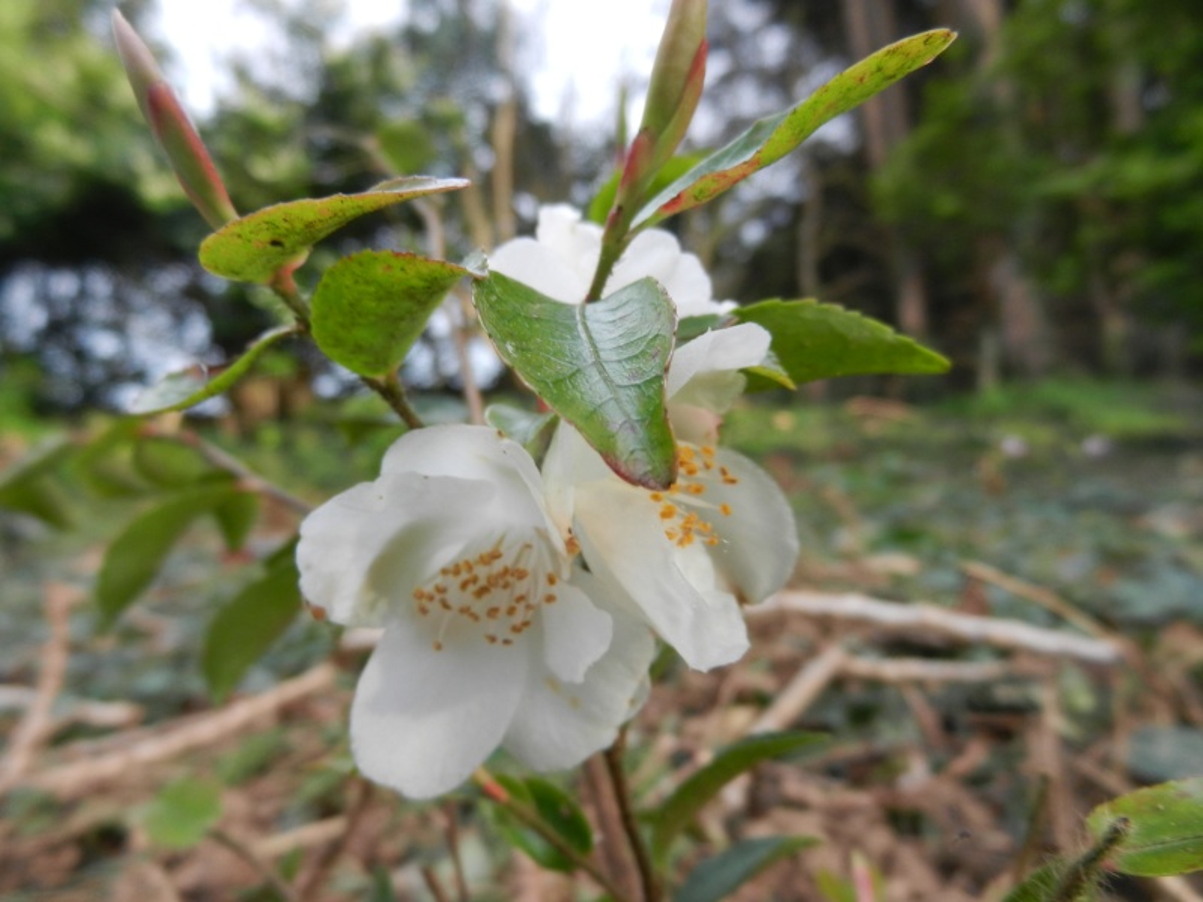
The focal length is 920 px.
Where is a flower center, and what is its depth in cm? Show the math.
Position in the image: (489, 593)
Opposite edges: (418, 615), (554, 572)
Size in pixels = sqrt((554 - 418)^2 + (615 - 572)^2) = 143 px
Actual size: about 1.9 cm
Depth = focal length * actual size / size in pixels = 920 * 1.9 / 143 = 12.2 cm
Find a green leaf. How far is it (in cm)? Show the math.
Position in the image: (794, 125)
Opposite edges: (635, 224), (951, 32)
Size in pixels = sqrt((951 - 635)^2 + (224 - 32)^2) = 370 px
Actual size: about 4.1 cm
Depth = focal length * actual size / size in pixels = 920 * 4.1 / 370 = 10.2 cm
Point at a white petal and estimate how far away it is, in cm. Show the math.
Position in the image: (587, 701)
Opposite edges: (531, 765), (641, 621)
Size in pixels = sqrt((641 - 531)^2 + (765 - 621)^2) = 181 px
Actual size: about 2.2 cm
Depth = focal length * actual size / size in pixels = 920 * 2.2 / 181 = 11.2 cm
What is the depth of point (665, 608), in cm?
10.2
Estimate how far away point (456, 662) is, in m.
0.12
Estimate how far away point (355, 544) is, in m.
0.11
